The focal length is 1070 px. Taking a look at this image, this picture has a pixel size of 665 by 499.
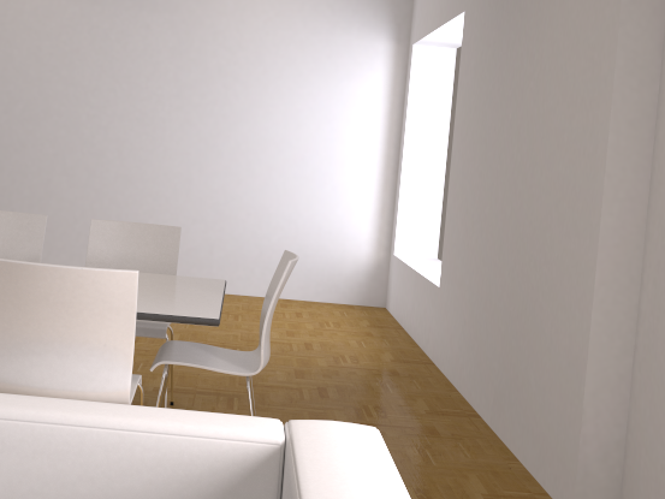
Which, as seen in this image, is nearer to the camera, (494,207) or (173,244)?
(173,244)

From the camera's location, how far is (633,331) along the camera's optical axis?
14.3 feet

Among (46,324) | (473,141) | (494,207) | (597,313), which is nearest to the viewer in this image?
(46,324)

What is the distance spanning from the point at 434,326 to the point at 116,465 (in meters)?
5.82

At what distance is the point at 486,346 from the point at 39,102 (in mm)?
5444

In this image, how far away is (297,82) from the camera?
388 inches

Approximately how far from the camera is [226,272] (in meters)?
9.98

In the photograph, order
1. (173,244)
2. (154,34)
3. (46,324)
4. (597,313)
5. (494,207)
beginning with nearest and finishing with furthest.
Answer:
(46,324), (597,313), (173,244), (494,207), (154,34)

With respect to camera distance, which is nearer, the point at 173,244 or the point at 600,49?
the point at 600,49

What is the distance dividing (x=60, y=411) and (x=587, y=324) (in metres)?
2.87

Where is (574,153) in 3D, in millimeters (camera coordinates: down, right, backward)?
(-422, 1050, -4698)

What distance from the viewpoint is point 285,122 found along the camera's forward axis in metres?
9.89

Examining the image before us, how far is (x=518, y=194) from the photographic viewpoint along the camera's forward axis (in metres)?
5.58

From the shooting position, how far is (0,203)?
975cm

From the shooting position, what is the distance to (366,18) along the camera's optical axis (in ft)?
32.3

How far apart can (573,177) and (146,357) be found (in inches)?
125

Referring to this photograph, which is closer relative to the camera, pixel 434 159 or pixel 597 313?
pixel 597 313

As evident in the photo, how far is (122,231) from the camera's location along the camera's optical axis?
5.54 metres

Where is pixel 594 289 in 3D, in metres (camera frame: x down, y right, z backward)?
(0.15, 1.04, -4.32)

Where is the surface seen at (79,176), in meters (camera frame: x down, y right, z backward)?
(-0.68, -2.35, -9.78)

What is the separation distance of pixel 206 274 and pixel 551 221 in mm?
5467

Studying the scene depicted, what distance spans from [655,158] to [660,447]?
3.62ft

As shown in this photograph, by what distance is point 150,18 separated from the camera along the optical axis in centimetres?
970
